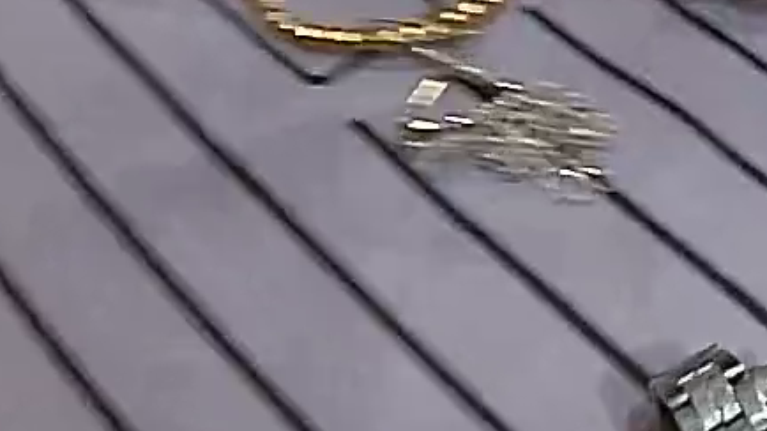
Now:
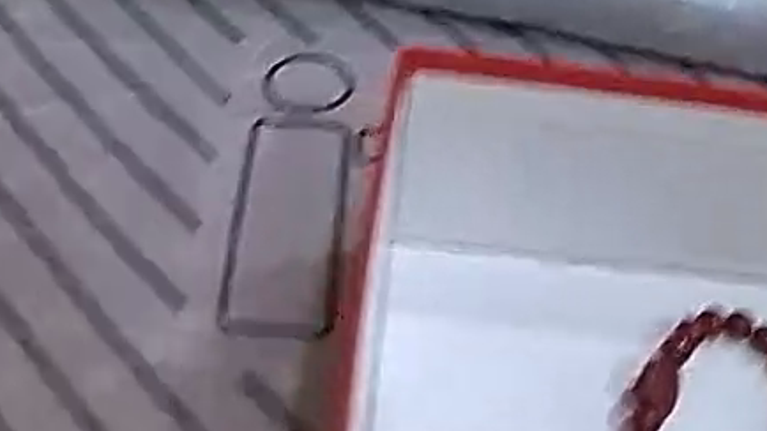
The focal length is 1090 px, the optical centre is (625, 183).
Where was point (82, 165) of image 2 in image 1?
out of view
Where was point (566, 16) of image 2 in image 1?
out of view
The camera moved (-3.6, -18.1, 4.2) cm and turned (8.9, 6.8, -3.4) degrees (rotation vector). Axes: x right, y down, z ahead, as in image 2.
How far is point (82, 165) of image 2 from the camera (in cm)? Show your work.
Match in image 1: out of view, so can't triangulate
Depth by eye ≈ 27.1 cm
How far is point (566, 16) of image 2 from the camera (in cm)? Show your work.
Match in image 1: out of view, so can't triangulate
Depth by eye ≈ 34.1 cm
